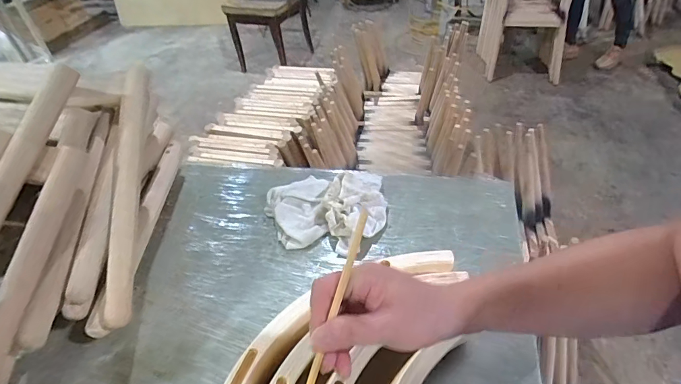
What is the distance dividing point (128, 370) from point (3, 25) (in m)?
2.445

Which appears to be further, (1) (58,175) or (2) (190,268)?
(2) (190,268)

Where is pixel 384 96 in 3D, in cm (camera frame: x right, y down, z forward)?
(20.5, -44.2, 186.9)

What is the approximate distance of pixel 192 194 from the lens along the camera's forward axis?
2.804 ft

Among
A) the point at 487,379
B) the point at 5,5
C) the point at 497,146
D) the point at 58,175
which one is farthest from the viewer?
the point at 5,5

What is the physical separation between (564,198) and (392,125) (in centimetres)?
85.5

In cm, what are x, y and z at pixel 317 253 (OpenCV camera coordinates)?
(-3.9, 10.4, 69.5)

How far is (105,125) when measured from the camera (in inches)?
28.58

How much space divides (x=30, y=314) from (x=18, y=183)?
0.186 m

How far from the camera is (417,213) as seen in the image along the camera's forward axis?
0.743 m

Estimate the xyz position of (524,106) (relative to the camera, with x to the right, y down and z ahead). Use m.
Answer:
(1.114, -0.515, 2.420)

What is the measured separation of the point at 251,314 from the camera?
62.4 cm

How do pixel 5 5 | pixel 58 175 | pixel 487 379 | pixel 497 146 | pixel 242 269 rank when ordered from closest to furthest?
pixel 487 379
pixel 58 175
pixel 242 269
pixel 497 146
pixel 5 5

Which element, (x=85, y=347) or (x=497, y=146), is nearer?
(x=85, y=347)

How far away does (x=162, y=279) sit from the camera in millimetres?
691

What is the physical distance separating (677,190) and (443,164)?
4.313ft

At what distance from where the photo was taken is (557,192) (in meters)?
1.819

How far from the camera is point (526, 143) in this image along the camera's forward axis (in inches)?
44.05

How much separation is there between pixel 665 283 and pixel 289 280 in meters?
0.493

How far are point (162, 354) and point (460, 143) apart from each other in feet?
2.850

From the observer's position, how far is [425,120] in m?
1.705

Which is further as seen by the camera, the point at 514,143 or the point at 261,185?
the point at 514,143

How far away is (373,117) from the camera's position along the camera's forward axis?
176.3cm
